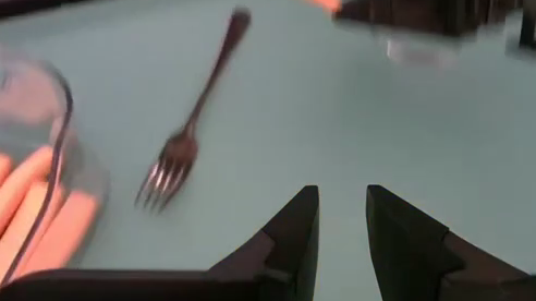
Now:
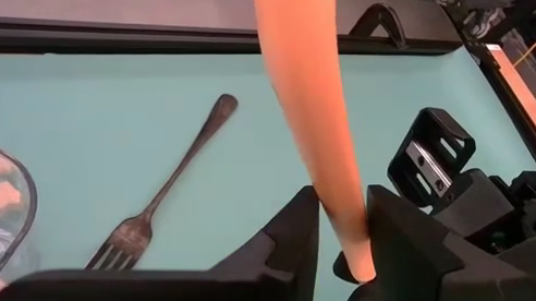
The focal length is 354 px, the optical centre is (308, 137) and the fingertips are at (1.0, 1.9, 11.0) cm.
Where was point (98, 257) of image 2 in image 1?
[155, 174]
